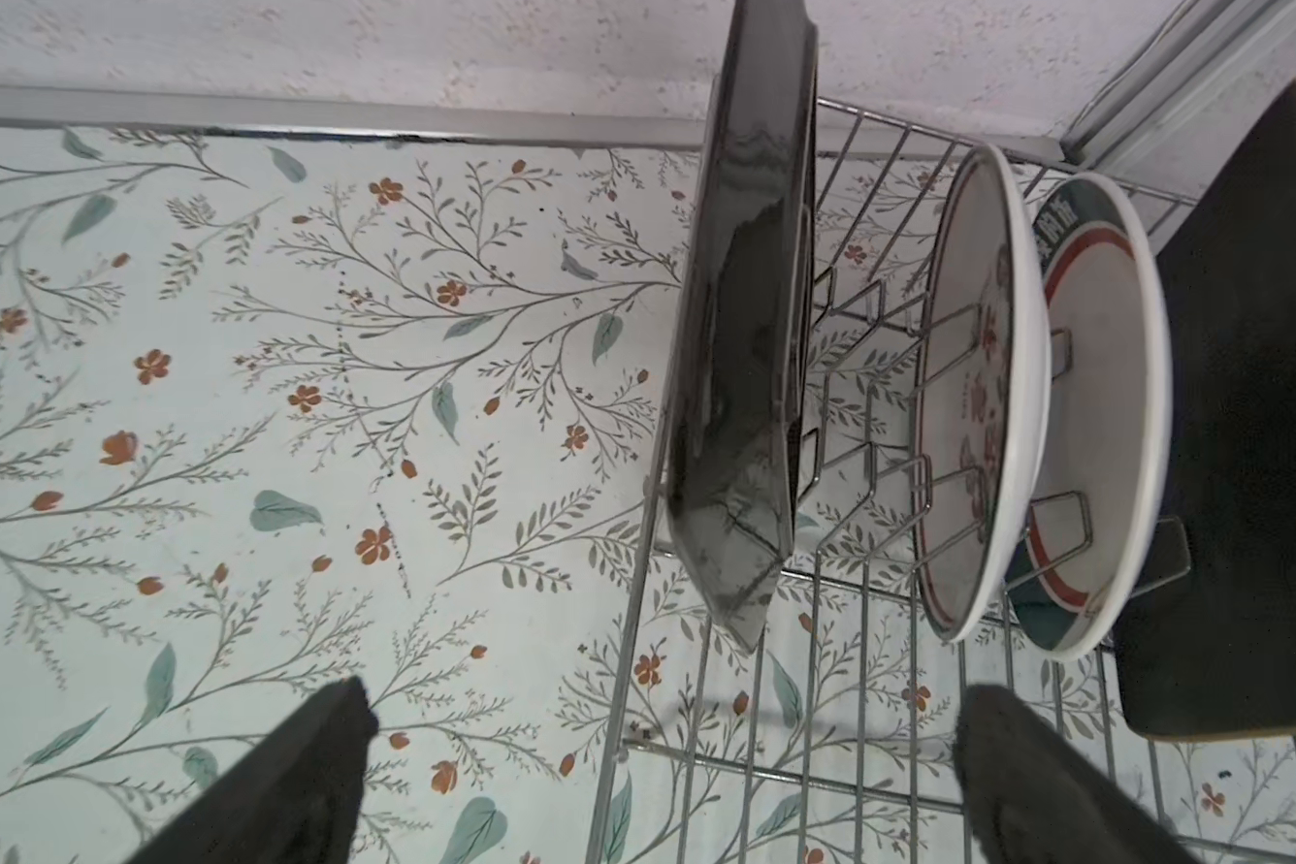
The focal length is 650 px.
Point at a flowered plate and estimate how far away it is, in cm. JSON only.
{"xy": [981, 409], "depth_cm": 31.0}
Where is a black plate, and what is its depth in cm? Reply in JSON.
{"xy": [755, 183], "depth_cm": 16.0}
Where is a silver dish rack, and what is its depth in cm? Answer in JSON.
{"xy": [729, 749], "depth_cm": 30.5}
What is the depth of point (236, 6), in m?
0.38
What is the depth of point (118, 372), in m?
0.32
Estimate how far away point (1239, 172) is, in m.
0.27
